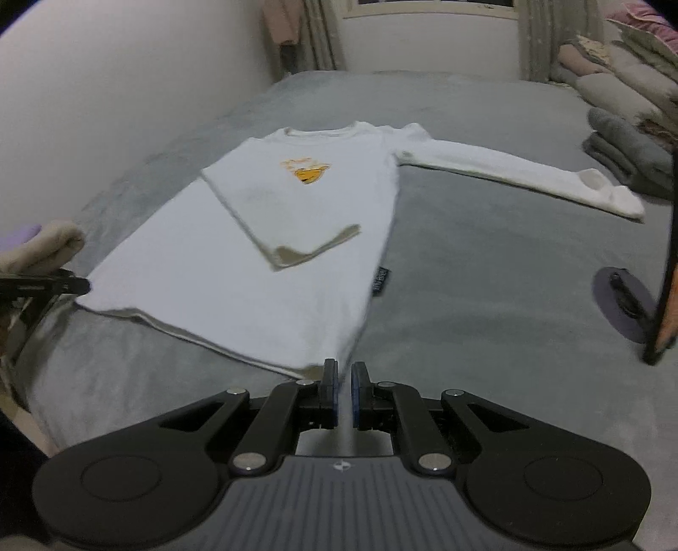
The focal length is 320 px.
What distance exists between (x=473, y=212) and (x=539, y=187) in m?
0.123

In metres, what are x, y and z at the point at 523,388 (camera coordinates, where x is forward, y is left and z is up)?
(0.168, -0.113, -0.059)

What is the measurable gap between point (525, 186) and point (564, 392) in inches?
11.03

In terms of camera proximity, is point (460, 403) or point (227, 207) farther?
point (227, 207)

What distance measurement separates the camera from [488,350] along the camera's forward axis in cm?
19.1

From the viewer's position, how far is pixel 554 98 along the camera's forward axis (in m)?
0.766

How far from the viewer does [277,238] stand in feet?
0.988

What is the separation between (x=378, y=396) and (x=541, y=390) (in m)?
0.134

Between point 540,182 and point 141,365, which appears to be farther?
point 540,182

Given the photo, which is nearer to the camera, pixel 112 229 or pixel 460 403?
pixel 460 403

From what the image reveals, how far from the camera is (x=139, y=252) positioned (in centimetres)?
34.3

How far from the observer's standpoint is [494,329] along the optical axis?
0.202m

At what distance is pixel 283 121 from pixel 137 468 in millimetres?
808

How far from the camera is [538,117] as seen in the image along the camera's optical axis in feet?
1.898

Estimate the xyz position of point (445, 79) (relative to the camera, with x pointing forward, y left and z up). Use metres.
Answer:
(0.978, -0.405, 0.840)

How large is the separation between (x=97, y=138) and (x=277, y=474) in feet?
5.451

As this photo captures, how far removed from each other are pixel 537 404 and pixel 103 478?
0.677 feet

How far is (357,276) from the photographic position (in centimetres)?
24.3

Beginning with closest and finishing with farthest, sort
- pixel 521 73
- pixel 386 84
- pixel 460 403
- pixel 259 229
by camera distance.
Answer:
1. pixel 460 403
2. pixel 259 229
3. pixel 386 84
4. pixel 521 73

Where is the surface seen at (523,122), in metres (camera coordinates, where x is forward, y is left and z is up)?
(0.538, -0.401, 0.379)

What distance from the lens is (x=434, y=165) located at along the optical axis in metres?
0.386

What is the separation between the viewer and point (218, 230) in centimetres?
34.2

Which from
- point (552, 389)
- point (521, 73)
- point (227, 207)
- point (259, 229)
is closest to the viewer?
point (552, 389)
